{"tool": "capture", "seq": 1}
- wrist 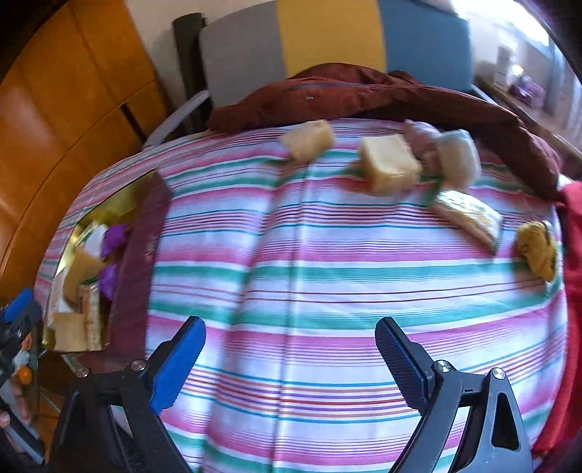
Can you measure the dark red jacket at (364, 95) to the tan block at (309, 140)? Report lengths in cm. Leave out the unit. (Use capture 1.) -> 17.3
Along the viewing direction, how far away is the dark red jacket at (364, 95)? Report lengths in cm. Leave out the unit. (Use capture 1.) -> 29.7
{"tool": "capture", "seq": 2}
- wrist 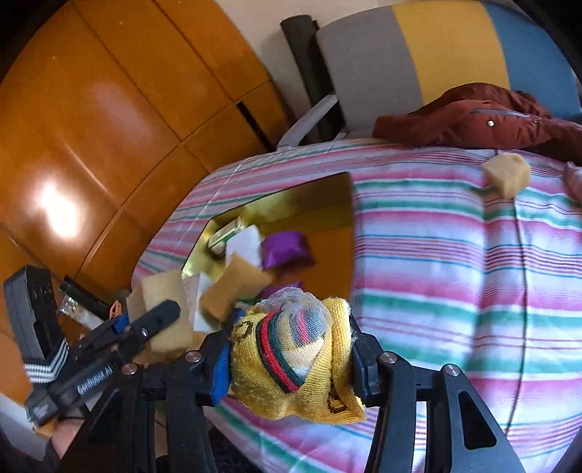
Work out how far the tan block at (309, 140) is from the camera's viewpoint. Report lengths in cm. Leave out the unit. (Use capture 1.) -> 25.3
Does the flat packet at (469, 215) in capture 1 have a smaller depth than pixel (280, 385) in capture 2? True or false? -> false
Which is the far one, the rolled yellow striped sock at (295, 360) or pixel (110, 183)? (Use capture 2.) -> pixel (110, 183)
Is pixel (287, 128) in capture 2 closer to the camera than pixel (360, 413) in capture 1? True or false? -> false
